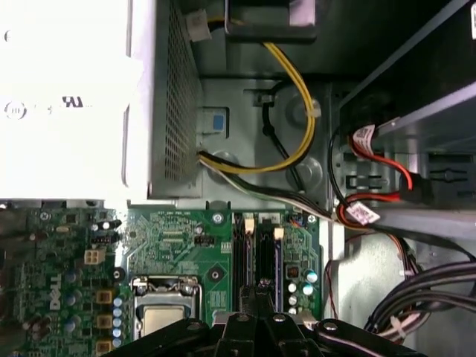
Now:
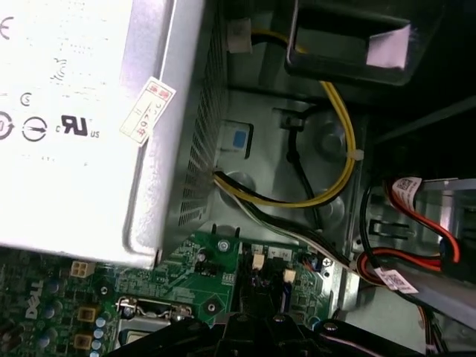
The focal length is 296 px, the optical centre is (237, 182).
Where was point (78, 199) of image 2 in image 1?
[84, 155]
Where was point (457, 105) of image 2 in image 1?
[392, 56]
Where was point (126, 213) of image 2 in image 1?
[120, 159]
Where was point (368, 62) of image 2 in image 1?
[291, 24]
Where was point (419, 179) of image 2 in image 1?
[373, 126]
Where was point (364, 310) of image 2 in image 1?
[354, 258]
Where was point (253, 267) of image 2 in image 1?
[246, 231]
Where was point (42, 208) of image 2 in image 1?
[58, 166]
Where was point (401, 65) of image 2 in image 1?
[313, 22]
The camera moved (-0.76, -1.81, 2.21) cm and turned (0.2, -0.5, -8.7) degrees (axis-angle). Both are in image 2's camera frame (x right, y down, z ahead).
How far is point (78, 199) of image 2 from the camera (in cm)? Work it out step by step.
Same point in image 1: (84, 155)
Lens distortion: small
Without the rotation = (84, 155) rotated by (-0.2, 0.5, 8.7) degrees = (93, 134)
Parallax in y = 134 - 199 = -65 px
Pixels from centre = 134 - 182 = -48 px
Depth = (focal length × move down - pixels from centre × move ahead) / parallax = (296 × (-1.81) - (-48) × 2.21) / (-65) = (-535.76 - (-106.08)) / (-65) = -429.68 / (-65) = 6.6 cm
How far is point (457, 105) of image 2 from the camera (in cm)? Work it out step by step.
Same point in image 1: (392, 56)
Lens distortion: small
Without the rotation = (392, 56) rotated by (-0.2, 0.5, 8.7) degrees = (412, 82)
Parallax in x = 412 - 457 = -45 px
Pixels from centre = 412 - 237 = 175 px
Depth = (focal length × move right - pixels from centre × move ahead) / parallax = (296 × (-0.76) - 175 × 2.21) / (-45) = (-224.96 - 386.75) / (-45) = -611.71 / (-45) = 13.6 cm
